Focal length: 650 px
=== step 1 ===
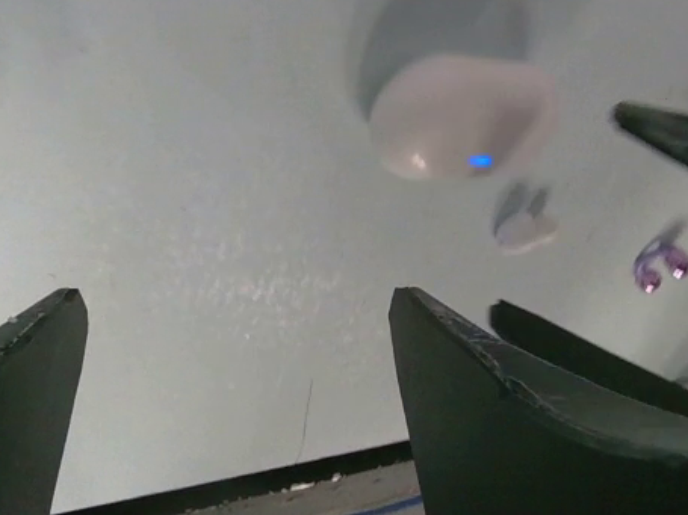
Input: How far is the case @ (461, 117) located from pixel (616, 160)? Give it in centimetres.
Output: roughly 10.6 cm
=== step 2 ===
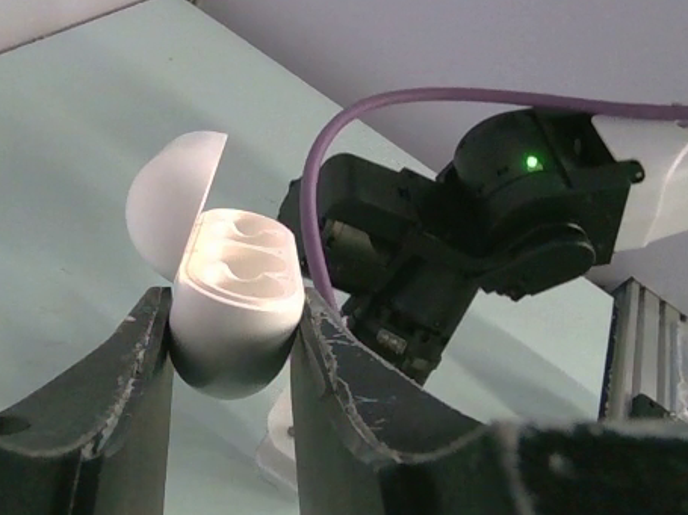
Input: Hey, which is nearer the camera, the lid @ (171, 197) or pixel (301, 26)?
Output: The lid @ (171, 197), it seems.
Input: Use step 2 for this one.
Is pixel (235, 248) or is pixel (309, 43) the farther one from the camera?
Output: It would be pixel (309, 43).
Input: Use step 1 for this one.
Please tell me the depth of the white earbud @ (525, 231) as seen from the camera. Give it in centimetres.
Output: Approximately 29.6 cm.
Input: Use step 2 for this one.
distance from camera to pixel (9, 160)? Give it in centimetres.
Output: 53.8 cm or so.
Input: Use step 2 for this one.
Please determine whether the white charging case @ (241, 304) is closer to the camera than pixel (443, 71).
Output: Yes
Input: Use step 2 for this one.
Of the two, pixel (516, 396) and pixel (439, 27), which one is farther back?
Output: Pixel (439, 27) is more distant.
